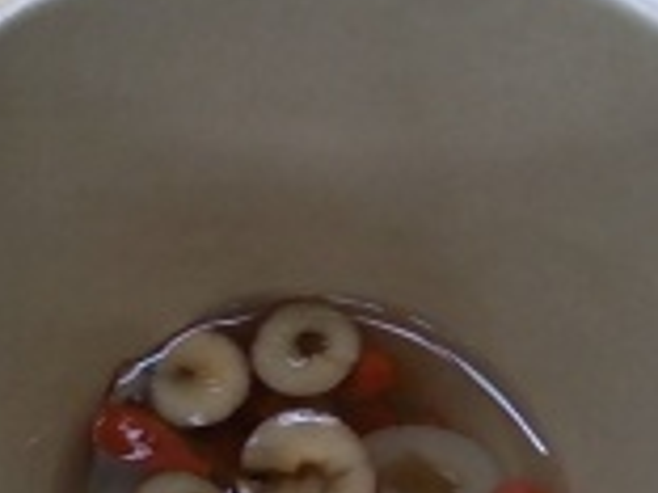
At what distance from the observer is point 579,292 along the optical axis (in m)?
0.10

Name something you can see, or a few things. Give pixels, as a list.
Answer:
- paper cup (347,334)

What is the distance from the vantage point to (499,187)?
110 mm

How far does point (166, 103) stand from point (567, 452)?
0.06 meters

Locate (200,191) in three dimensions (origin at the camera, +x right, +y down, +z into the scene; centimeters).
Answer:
(-1.7, -0.7, 11.9)

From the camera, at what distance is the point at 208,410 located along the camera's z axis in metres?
0.12

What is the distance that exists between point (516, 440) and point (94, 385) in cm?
5.6

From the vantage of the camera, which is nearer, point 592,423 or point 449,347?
point 592,423

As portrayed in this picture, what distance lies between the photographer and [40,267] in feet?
0.33

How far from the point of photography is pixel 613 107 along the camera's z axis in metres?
0.10

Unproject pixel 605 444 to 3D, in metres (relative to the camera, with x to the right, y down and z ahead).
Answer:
(0.029, 0.021, 0.101)

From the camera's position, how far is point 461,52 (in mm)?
101

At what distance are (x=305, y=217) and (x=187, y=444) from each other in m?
0.04

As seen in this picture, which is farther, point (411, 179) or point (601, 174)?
point (411, 179)

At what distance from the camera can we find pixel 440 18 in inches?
3.94

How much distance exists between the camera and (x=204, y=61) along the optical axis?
0.10 metres

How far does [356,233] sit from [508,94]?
35mm
